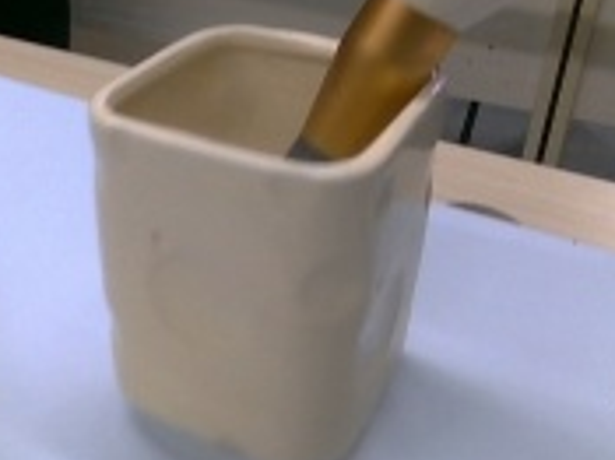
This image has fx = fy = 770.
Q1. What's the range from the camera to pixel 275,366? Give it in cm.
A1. 19.9 cm

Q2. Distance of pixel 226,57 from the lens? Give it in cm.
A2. 24.5 cm

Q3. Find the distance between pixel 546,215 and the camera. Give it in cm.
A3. 40.4 cm

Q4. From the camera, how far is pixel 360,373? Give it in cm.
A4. 21.7 cm

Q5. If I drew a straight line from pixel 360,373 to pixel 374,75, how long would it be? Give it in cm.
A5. 8.1 cm

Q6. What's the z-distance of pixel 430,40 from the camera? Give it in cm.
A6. 20.4 cm

